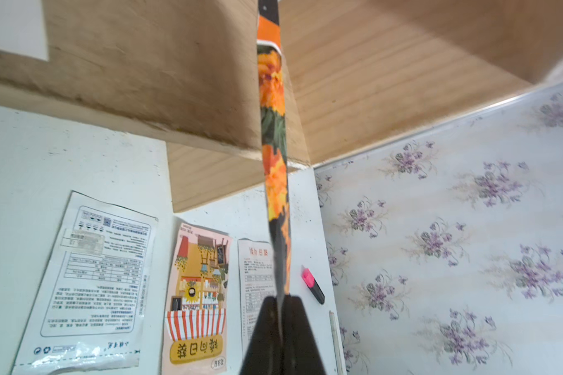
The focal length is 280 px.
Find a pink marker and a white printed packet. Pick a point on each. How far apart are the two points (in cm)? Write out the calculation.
Pink marker: pixel (309, 280), depth: about 65.4 cm
White printed packet: pixel (83, 333), depth: about 25.8 cm
Offset across the image: about 27.3 cm
Depth offset = 65.4 - 25.8 = 39.6 cm
Straight-line distance = sqrt(offset across the image^2 + depth offset^2) = sqrt(27.3^2 + 39.6^2) = 48.1 cm
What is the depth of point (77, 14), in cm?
11.1
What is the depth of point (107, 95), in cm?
11.1
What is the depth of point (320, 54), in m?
0.313
